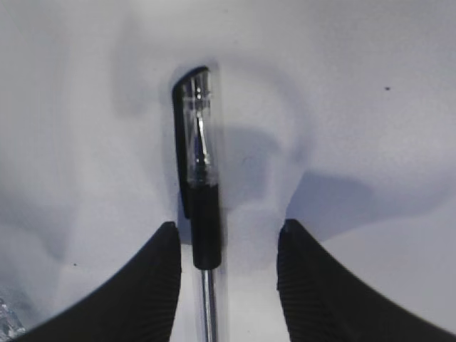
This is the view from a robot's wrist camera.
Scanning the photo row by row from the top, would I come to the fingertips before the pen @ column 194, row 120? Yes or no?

No.

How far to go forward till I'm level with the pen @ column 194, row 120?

0.7 cm.

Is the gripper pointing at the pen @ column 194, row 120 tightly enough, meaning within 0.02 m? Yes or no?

no

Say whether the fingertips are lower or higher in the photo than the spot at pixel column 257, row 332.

Higher.

